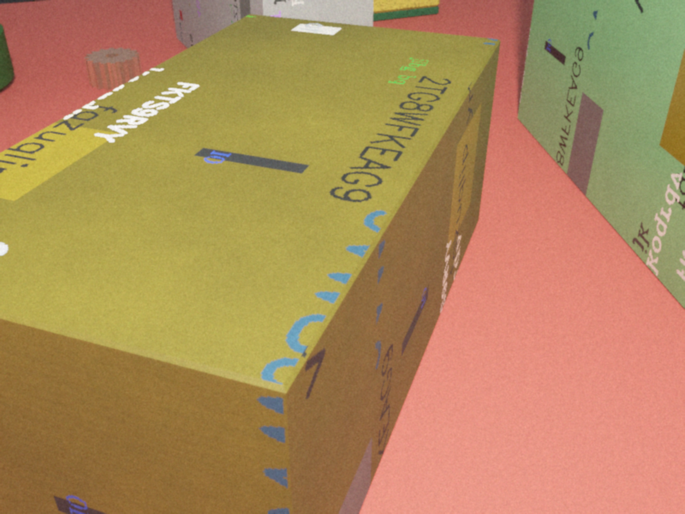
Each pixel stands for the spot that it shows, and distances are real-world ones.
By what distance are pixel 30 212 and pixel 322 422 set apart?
0.255ft

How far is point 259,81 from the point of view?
224 millimetres

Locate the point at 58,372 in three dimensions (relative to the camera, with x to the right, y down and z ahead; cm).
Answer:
(-5.0, 2.0, 12.7)

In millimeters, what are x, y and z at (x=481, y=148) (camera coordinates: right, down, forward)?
(52, -40, 270)

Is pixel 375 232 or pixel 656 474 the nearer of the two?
pixel 375 232

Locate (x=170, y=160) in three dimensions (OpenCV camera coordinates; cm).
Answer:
(-4.2, -2.3, 17.6)

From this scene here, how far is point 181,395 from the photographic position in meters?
0.119

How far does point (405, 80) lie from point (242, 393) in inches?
5.52

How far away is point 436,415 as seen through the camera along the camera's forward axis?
0.210m

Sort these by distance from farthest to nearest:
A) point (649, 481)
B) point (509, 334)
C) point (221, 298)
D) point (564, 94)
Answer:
point (564, 94) → point (509, 334) → point (649, 481) → point (221, 298)

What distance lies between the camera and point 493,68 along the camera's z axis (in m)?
0.260

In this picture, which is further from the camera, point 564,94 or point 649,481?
point 564,94

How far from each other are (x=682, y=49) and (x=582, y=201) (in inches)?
3.49

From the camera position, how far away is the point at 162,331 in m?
0.121

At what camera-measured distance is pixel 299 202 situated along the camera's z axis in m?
0.159

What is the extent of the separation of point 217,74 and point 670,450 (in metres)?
0.174

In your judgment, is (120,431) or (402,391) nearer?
(120,431)

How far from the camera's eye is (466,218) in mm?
266

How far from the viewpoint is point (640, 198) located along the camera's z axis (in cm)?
27.7

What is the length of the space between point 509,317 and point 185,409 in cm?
15.3

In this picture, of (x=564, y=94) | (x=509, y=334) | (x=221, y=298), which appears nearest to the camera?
(x=221, y=298)

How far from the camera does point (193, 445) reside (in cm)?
12.5

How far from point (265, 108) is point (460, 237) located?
9.2 cm
